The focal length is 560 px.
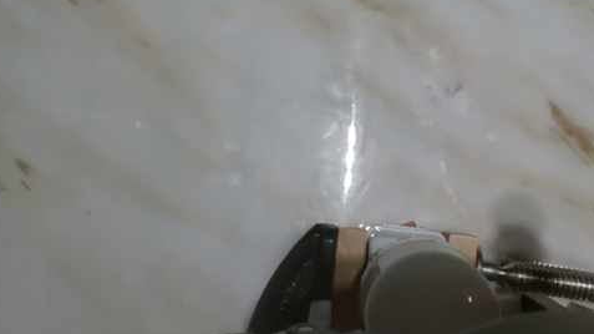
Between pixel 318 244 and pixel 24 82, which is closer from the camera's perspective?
pixel 318 244

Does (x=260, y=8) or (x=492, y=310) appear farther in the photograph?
(x=260, y=8)

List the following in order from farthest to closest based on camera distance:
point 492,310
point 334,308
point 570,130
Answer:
point 570,130
point 334,308
point 492,310

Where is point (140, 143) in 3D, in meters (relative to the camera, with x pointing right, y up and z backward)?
(-0.086, 0.013, -0.316)

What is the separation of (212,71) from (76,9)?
0.083 m

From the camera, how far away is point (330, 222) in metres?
0.309

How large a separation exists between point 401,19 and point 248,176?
123 millimetres

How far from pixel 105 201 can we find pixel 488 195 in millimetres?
211

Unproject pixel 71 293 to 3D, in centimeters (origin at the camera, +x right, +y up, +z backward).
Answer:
(-12.1, -6.8, -31.1)

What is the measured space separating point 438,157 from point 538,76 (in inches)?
2.84

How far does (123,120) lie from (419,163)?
165mm

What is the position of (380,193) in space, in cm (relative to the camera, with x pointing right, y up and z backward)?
(4.6, -1.5, -30.9)

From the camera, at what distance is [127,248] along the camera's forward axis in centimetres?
31.2

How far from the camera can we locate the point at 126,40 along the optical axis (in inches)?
12.66

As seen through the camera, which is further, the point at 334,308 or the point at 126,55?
the point at 126,55

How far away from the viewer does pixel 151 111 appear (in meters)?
0.318

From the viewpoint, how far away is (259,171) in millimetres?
313

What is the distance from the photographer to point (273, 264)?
308 mm

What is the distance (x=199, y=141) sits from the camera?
0.315m

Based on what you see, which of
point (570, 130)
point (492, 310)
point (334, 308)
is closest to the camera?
point (492, 310)

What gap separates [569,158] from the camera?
1.000 feet

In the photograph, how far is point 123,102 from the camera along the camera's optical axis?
1.045ft

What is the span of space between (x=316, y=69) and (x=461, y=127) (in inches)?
3.43
